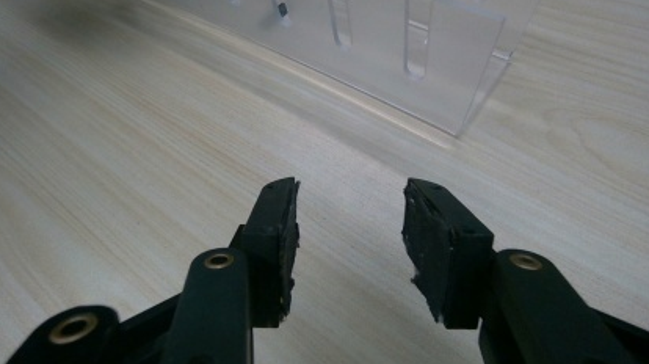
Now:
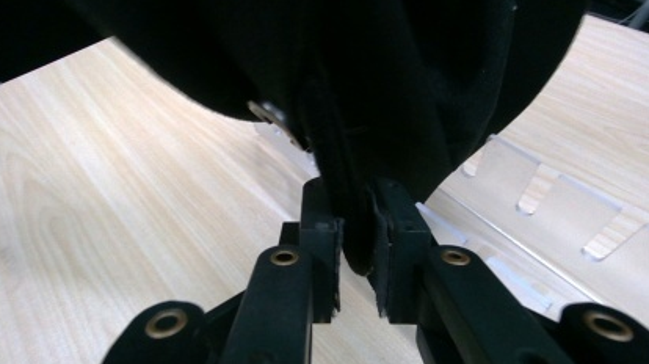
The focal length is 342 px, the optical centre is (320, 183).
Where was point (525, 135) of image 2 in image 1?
out of view
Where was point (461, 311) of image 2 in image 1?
on the gripper
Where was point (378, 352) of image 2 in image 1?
[230, 114]
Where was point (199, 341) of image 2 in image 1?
on the gripper
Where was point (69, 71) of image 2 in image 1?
out of view
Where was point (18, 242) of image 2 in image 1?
out of view
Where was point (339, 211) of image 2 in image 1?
on the gripper
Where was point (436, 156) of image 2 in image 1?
out of view
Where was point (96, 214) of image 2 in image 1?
out of view
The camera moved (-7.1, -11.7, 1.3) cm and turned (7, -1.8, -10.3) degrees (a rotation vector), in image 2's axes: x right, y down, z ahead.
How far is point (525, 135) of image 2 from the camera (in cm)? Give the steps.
Same point in image 1: out of view, so can't triangulate
Depth by eye ≈ 27.8 cm
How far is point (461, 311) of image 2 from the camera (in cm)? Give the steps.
Same point in image 1: it moves with the camera, so can't triangulate
Depth by eye ≈ 5.7 cm
